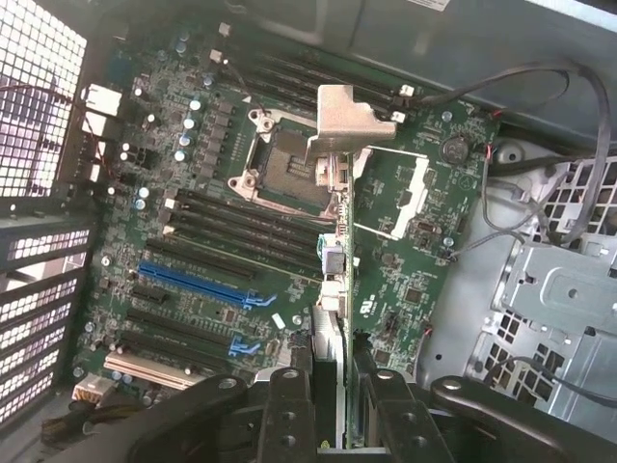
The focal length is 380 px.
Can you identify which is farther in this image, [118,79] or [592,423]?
[118,79]

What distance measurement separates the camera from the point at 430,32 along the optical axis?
223mm

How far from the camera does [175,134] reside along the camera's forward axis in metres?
0.30

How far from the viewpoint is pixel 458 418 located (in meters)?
0.10

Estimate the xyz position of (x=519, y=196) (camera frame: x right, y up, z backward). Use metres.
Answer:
(0.182, 0.034, -0.324)

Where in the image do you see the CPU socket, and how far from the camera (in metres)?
(281,159), 0.303 metres

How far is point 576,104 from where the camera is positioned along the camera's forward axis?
0.815ft

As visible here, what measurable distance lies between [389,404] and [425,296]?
0.794ft

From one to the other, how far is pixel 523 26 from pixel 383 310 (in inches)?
8.57

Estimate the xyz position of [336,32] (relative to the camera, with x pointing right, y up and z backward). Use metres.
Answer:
(0.021, 0.144, -0.266)

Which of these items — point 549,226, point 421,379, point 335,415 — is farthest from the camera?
point 421,379

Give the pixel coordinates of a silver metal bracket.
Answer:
(344,115)

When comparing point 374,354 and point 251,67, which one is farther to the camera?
point 374,354

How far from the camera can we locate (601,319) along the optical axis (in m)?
0.24

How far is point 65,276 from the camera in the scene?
28.2 cm

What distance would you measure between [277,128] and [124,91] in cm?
12.3

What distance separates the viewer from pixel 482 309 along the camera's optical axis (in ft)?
1.11

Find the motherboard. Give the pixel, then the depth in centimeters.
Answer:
(194,193), 30.2 centimeters

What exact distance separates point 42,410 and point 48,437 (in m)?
0.05

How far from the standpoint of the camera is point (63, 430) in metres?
0.26
